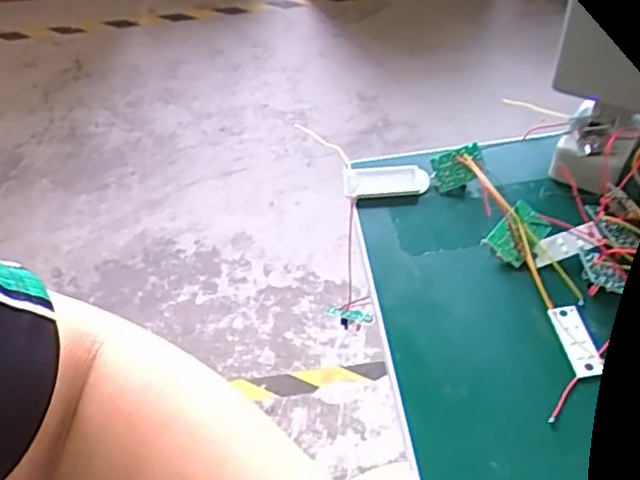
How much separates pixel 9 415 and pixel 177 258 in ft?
3.85

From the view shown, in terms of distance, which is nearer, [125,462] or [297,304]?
[125,462]

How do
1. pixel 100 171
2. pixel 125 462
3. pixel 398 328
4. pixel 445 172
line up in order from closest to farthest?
pixel 125 462, pixel 398 328, pixel 445 172, pixel 100 171

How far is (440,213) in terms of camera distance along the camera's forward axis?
0.45 metres

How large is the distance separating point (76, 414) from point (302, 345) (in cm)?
97.9

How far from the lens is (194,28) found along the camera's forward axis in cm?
200.1

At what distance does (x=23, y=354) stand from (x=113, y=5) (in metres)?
2.13

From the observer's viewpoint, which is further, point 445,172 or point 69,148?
point 69,148

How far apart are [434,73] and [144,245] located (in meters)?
0.87

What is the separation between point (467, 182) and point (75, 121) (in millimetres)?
1501

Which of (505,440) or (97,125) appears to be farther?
(97,125)

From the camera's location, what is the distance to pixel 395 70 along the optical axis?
70.03 inches

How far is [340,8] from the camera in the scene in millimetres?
2029

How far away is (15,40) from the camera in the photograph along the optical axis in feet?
6.69

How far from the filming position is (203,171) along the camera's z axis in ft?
5.19

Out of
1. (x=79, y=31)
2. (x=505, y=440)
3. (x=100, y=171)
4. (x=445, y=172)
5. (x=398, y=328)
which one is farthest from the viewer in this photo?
(x=79, y=31)

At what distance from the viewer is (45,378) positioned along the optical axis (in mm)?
272

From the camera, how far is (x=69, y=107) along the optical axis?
5.743 ft

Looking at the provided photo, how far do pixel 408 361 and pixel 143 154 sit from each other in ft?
4.53

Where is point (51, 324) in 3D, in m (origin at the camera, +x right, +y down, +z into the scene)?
(-0.114, 0.036, 0.283)

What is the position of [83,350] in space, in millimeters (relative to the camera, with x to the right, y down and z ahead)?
(-104, 48, 292)

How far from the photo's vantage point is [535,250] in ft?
1.36

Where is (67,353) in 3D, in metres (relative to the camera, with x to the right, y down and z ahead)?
(-0.108, 0.049, 0.286)
